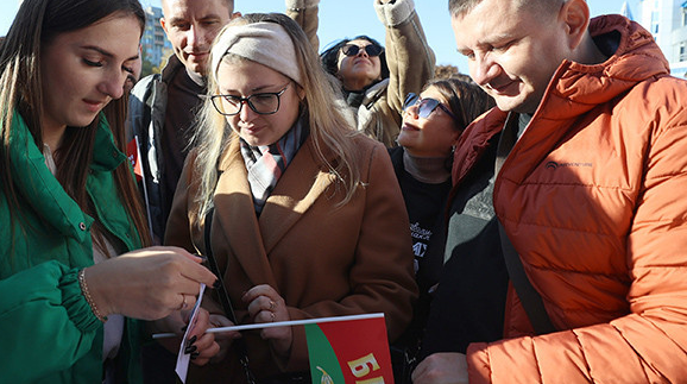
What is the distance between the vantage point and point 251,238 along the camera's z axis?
6.87 feet

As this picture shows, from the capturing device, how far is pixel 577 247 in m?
1.43

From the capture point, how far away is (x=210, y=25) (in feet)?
10.6

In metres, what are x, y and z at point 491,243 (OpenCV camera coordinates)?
(0.42, 0.14, 1.73)

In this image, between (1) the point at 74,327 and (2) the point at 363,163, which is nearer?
(1) the point at 74,327

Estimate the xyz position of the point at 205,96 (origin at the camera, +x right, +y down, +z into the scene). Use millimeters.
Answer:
(-601, -413, 2577)

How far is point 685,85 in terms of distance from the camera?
1463 millimetres

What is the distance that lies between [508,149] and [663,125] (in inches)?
19.8

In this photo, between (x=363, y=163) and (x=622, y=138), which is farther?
(x=363, y=163)

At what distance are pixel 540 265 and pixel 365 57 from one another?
317 centimetres

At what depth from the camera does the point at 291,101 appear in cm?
226

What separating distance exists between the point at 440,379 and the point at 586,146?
2.16ft

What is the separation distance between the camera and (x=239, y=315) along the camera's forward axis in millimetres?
2061

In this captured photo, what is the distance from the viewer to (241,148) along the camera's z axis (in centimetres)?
233

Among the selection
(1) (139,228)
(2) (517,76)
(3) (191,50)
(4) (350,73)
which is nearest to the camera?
(2) (517,76)

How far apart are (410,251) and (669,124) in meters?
0.98

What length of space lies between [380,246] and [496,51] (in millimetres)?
778

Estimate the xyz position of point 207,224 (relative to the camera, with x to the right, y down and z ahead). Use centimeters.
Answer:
(-51, 12, 224)

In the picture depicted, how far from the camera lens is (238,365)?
2066 mm

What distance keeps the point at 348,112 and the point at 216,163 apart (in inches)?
24.9

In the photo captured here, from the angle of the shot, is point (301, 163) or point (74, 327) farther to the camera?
point (301, 163)

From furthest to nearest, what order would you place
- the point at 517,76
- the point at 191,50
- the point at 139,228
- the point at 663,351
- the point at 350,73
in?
the point at 350,73
the point at 191,50
the point at 139,228
the point at 517,76
the point at 663,351

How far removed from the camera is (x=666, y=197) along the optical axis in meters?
1.33
